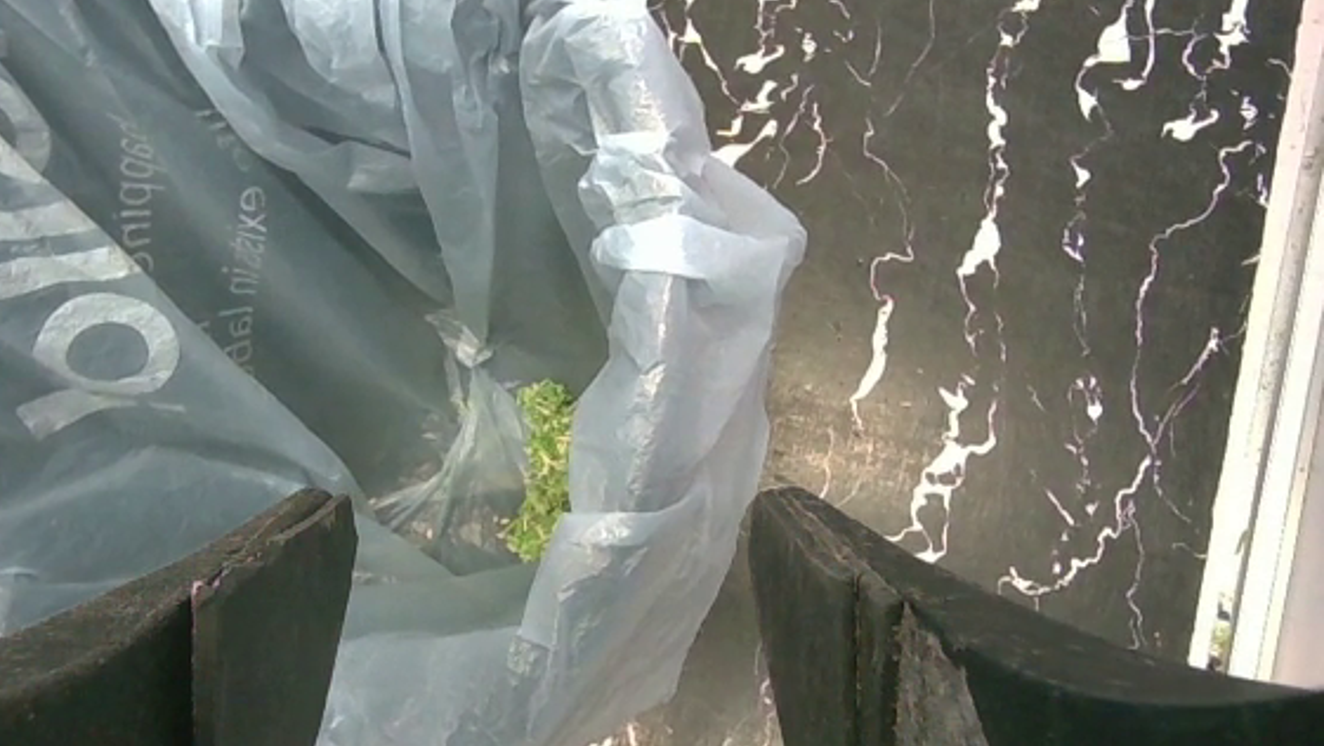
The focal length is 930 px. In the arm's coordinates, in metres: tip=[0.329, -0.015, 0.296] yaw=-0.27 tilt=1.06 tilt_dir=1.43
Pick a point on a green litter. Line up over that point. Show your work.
Green litter: pixel (546, 402)
Where the gripper would land: (674, 522)
Gap right in the picture ≈ -0.053 m
Gap up in the picture ≈ 0.052 m
Picture right, in the arm's axes = (cos(yaw), sin(yaw)) = (cos(-0.27), sin(-0.27)) = (0.964, -0.267)
Picture up, in the arm's axes = (-sin(yaw), cos(yaw)) = (0.267, 0.964)
Move = gap right × picture right + gap up × picture up = -0.053 × (0.964, -0.267) + 0.052 × (0.267, 0.964) = (-0.037, 0.064) m
Target = tip + move = (0.329, -0.015) + (-0.037, 0.064) = (0.292, 0.049) m
Length of the move = √((-0.037)² + 0.064²) = 0.074 m
Already lined up (within 0.02 m)? 0.074 ≥ 0.02, so no
